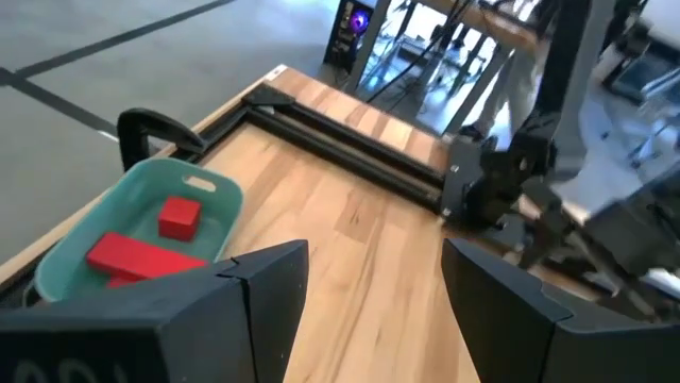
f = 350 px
The distance between the lens and the spot at pixel (442, 156) is 589 mm.
The distance from the camera to the spot at pixel (157, 137) is 397 mm.
The range from the camera to the spot at pixel (224, 348) is 52 mm.
Looking at the spot at pixel (79, 117) and the spot at pixel (434, 237), the one further back is the spot at pixel (79, 117).
Between the spot at pixel (230, 187) and the spot at pixel (255, 178), the greater distance from the camera belongs to the spot at pixel (255, 178).
The 3D distance between the spot at pixel (157, 137) and the spot at pixel (224, 348) comes to 407 mm.
